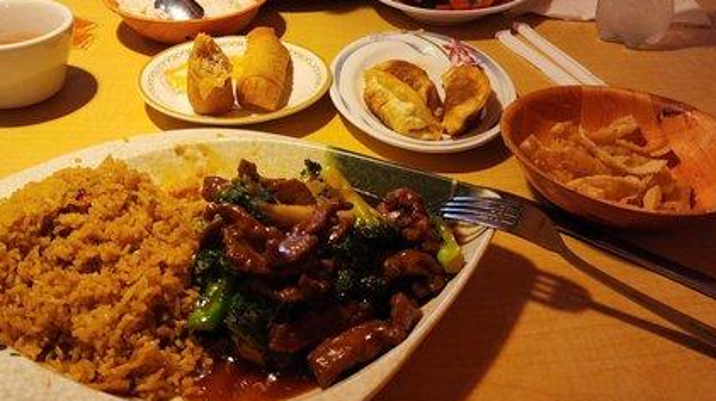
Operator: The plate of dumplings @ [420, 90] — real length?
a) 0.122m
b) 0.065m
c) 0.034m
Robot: a
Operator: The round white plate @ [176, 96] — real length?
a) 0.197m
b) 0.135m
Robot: b
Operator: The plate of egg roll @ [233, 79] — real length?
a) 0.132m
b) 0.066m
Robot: a
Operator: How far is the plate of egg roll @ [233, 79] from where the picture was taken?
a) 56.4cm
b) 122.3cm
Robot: a
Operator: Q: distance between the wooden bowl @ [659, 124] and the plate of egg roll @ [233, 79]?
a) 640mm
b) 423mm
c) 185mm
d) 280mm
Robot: d
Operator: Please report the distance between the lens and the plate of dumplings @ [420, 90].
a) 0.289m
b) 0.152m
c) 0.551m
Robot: c
